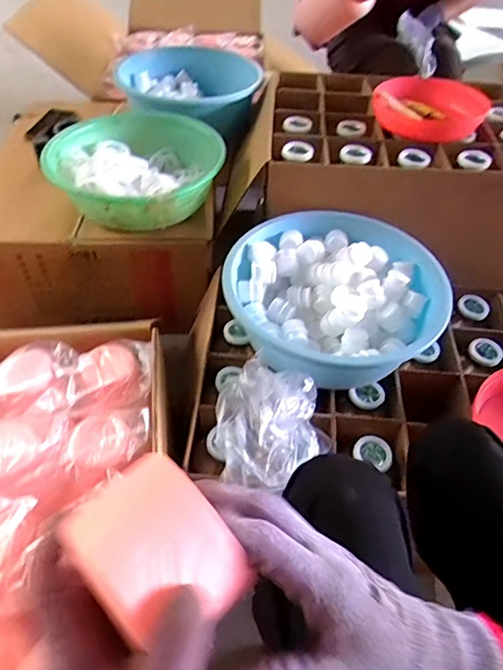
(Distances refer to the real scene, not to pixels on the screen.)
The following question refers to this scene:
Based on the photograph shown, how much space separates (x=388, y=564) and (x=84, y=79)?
1951mm

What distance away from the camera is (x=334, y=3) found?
1297 millimetres

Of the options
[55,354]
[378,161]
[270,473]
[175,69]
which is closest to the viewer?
[270,473]

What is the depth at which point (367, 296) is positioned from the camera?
82.1cm

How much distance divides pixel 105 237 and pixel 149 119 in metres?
0.382

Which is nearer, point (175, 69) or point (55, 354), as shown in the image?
point (55, 354)

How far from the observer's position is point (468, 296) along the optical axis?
106.9 cm

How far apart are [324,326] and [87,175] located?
20.90 inches

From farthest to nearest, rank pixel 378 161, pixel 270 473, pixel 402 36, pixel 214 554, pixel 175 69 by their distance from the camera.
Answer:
pixel 402 36 > pixel 175 69 > pixel 378 161 > pixel 270 473 > pixel 214 554

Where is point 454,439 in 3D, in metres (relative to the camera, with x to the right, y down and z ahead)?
(0.207, 0.107, 0.485)

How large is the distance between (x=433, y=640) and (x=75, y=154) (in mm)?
1017

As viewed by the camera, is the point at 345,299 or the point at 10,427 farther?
the point at 345,299

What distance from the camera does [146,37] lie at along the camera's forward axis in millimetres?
1908

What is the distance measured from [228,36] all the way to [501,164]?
1.278 meters

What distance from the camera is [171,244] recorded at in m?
0.964

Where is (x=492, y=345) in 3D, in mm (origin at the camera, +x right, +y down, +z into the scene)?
(495, 21, 974)

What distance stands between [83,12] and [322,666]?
2.069m

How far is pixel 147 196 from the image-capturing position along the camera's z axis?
86.6 cm

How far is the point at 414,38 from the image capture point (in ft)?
4.927

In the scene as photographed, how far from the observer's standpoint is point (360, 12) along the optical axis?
125.2cm

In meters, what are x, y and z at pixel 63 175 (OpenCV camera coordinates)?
(-0.358, -0.305, 0.905)

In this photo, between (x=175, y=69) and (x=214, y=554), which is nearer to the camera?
(x=214, y=554)

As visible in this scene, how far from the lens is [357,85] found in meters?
1.363
